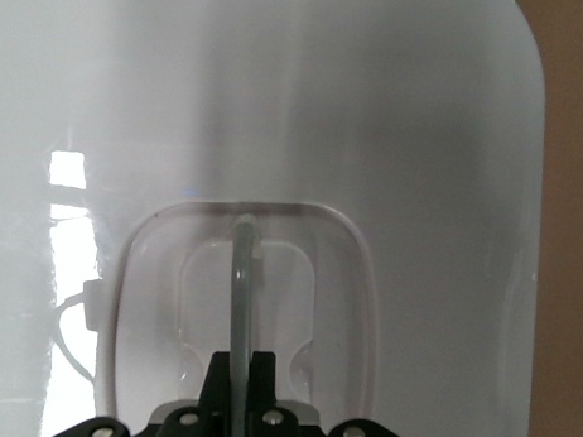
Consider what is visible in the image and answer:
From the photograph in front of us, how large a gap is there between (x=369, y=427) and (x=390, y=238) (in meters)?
0.12

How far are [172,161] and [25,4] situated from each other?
0.09 metres

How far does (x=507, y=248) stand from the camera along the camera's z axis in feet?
0.78

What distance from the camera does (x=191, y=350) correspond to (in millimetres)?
213

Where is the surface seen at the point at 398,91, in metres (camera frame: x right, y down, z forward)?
(0.048, -0.058, 0.223)

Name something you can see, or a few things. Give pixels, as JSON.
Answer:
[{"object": "clear handle", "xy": [242, 282]}]

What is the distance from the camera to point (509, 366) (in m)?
0.25

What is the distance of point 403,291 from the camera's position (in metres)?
0.23

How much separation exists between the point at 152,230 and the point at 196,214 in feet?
0.07

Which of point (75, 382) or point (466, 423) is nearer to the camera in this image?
point (75, 382)

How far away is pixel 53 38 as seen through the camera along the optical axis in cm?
19.2

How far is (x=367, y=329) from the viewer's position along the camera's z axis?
9.10 inches

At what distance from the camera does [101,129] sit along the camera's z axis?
20.3 centimetres

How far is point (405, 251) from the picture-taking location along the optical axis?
23.1 cm

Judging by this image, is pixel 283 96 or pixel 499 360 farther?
pixel 499 360

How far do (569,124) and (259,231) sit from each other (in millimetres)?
294

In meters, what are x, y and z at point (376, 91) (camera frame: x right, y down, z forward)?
(0.039, -0.058, 0.222)

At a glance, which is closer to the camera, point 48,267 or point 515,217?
point 48,267
